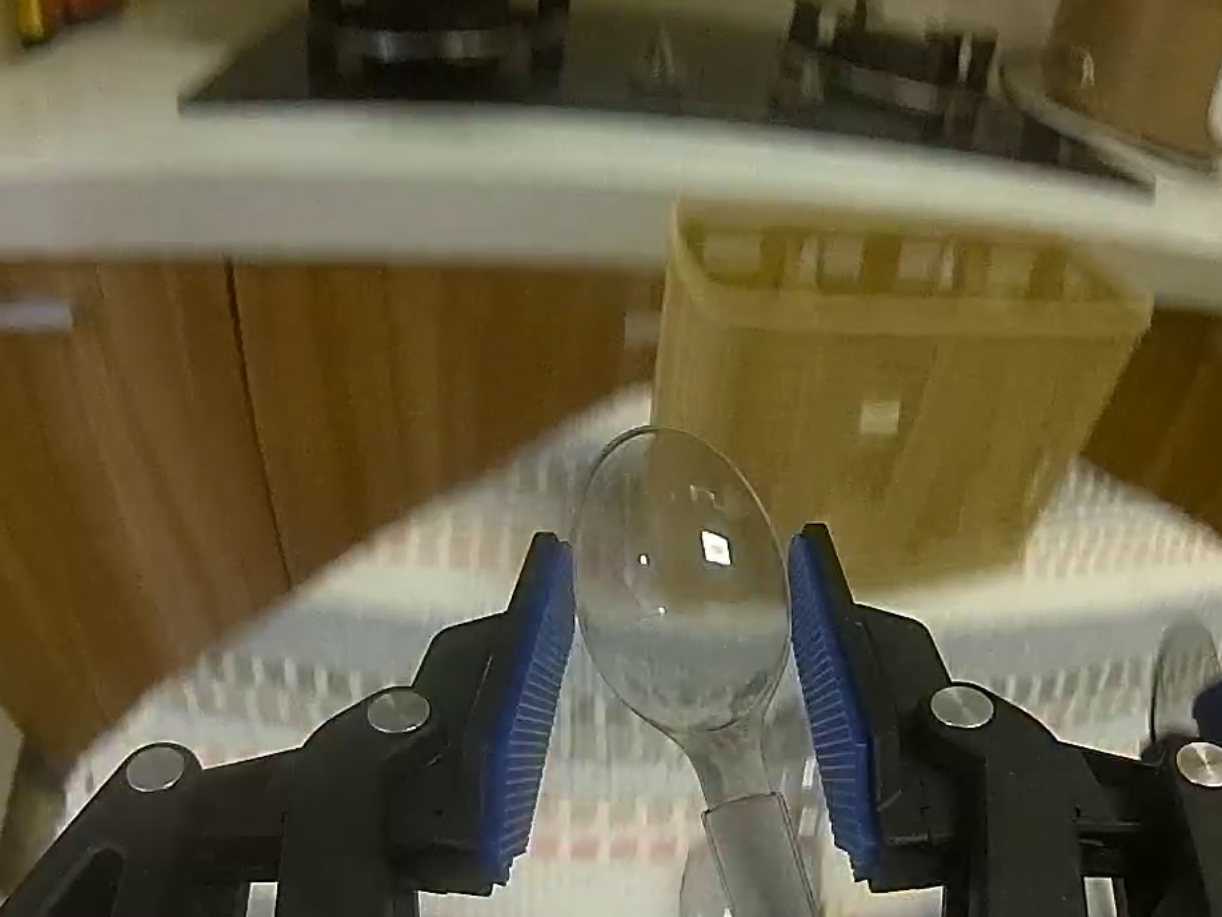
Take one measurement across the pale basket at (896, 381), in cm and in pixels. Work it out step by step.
Actual size ≈ 15.6 cm
Opposite edges: (880, 585), (915, 221)
Size in the image = √((915 - 880)² + (585 - 221)²) = 366 px
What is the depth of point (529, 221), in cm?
41.3
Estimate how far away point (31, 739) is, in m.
0.62
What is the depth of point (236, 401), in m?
0.46
